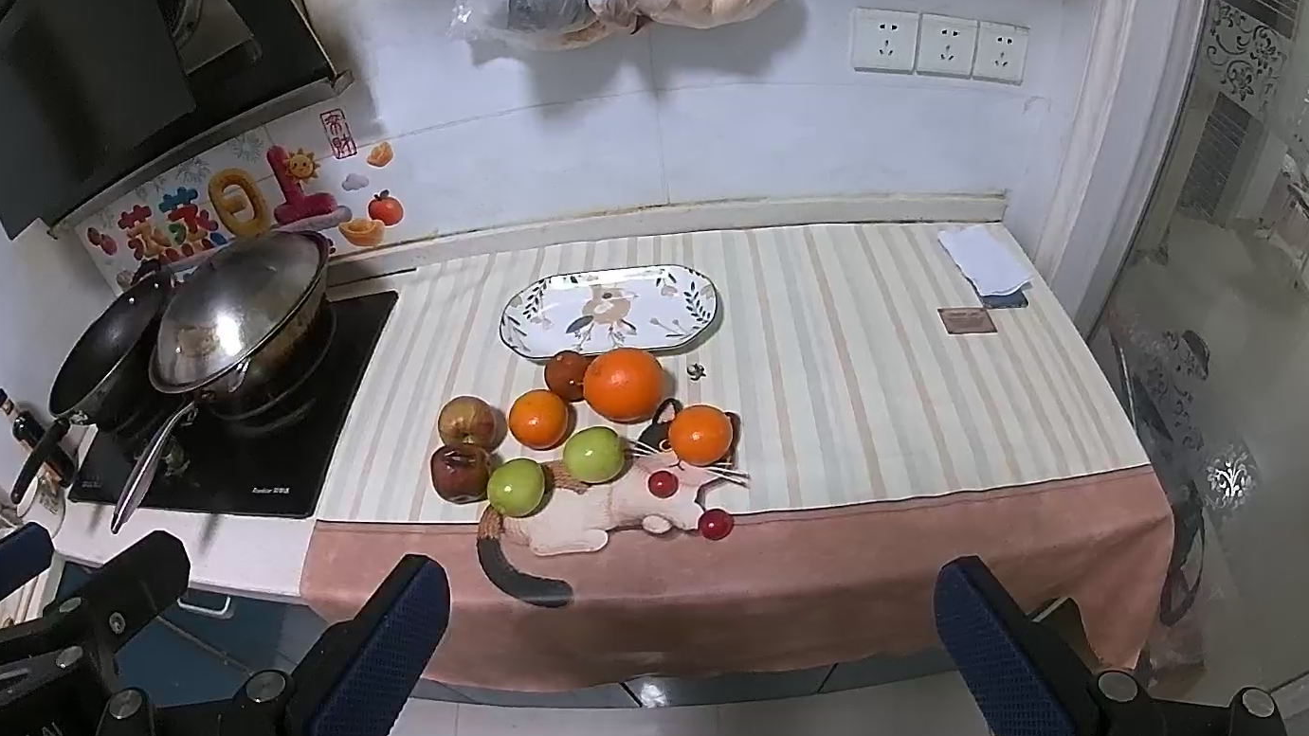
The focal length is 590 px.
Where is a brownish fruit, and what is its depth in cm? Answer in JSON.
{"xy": [465, 421], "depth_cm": 58.9}
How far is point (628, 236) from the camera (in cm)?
86.6
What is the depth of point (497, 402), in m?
0.670
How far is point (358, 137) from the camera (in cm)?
70.2
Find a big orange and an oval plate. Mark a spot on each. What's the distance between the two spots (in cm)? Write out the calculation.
Big orange: at (624, 384), depth ≈ 60.1 cm
Oval plate: at (628, 307), depth ≈ 75.2 cm
Difference in the image plane ≈ 10.2 cm
Depth difference = 75.2 − 60.1 = 15.1 cm
Distance = √(difference in the image plane² + depth difference²) = √(10.2² + 15.1²) = 18.2 cm
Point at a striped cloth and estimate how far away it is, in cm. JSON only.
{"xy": [861, 401], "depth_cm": 63.4}
